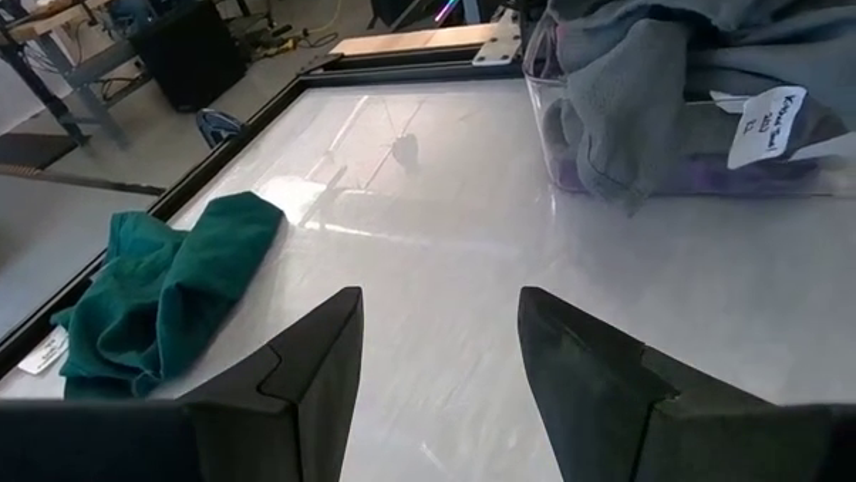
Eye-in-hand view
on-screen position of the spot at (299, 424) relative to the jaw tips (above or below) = Below.
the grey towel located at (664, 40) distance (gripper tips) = 243 mm.
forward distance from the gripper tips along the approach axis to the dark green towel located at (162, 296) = 204 mm.
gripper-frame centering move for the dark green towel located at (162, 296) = Left: 189 mm, then down: 106 mm.
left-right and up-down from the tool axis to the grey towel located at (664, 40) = Right: 139 mm, then up: 68 mm.
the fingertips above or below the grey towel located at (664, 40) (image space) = Below.
